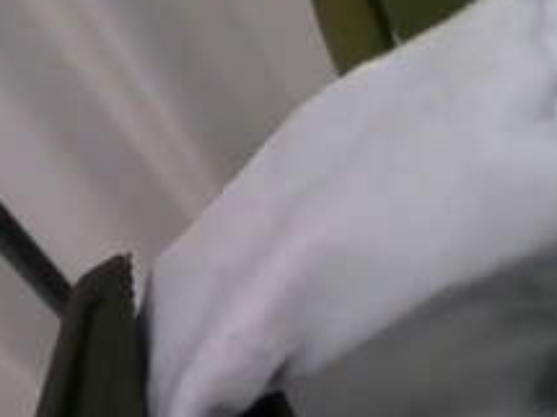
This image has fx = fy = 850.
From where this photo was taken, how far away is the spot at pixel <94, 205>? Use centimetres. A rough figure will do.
around 117 cm
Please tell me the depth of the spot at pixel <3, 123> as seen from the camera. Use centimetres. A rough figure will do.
around 103 cm
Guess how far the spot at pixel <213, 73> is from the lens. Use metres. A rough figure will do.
around 1.12 m
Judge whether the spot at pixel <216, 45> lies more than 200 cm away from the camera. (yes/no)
no
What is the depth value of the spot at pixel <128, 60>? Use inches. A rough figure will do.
around 41 in
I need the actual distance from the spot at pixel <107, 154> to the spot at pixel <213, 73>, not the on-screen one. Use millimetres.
around 173 mm
